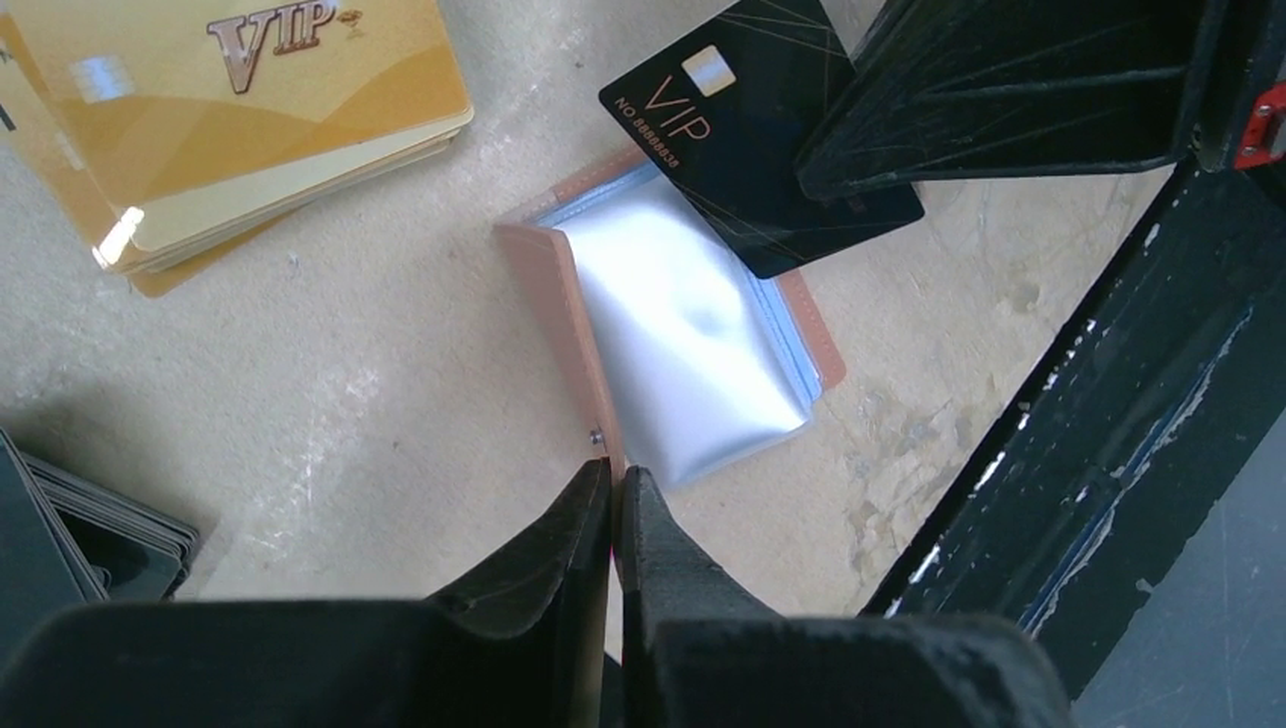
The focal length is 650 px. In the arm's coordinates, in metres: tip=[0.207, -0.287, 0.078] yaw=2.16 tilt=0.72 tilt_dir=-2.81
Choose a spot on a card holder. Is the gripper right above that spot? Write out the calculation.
Card holder: pixel (681, 405)
Where the gripper would land: (580, 412)
Gap right in the image ≈ 0.029 m
Gap up in the image ≈ 0.004 m
Image right, in the arm's axes = (cos(yaw), sin(yaw)) = (cos(2.16), sin(2.16)) = (-0.556, 0.831)
Image up, in the arm's axes = (-sin(yaw), cos(yaw)) = (-0.831, -0.556)
Move = gap right · image right + gap up · image up = 0.029 · (-0.556, 0.831) + 0.004 · (-0.831, -0.556) = (-0.019, 0.022) m
Target = tip + move = (0.207, -0.287) + (-0.019, 0.022) = (0.188, -0.265) m
Length of the move = √((-0.019)² + 0.022²) = 0.029 m
Lined up (within 0.02 m)? 0.029 ≥ 0.02, so no
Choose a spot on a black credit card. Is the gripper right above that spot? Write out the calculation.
Black credit card: pixel (721, 105)
Where the gripper would land: (580, 412)
Gap right in the image ≈ 0.028 m
Gap up in the image ≈ 0.087 m
Image right, in the arm's axes = (cos(yaw), sin(yaw)) = (cos(2.16), sin(2.16)) = (-0.556, 0.831)
Image up, in the arm's axes = (-sin(yaw), cos(yaw)) = (-0.831, -0.556)
Move = gap right · image right + gap up · image up = 0.028 · (-0.556, 0.831) + 0.087 · (-0.831, -0.556) = (-0.088, -0.025) m
Target = tip + move = (0.207, -0.287) + (-0.088, -0.025) = (0.119, -0.312) m
Length of the move = √((-0.088)² + (-0.025)²) = 0.091 m
Lined up (within 0.02 m)? 0.091 ≥ 0.02, so no
